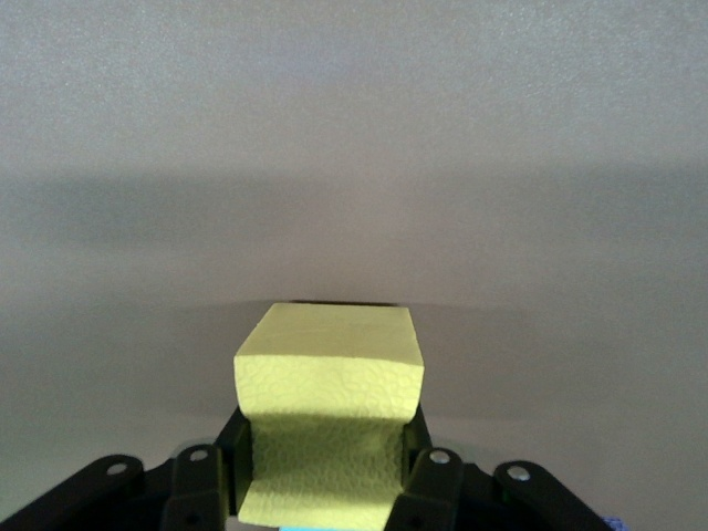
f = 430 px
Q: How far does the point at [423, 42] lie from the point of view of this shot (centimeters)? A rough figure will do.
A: 16
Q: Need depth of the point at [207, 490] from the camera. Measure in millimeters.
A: 96
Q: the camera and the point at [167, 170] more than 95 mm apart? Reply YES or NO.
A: YES
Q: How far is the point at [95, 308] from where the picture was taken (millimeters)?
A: 204
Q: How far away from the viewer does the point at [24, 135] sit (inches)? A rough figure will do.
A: 7
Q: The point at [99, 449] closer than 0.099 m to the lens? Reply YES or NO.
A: NO
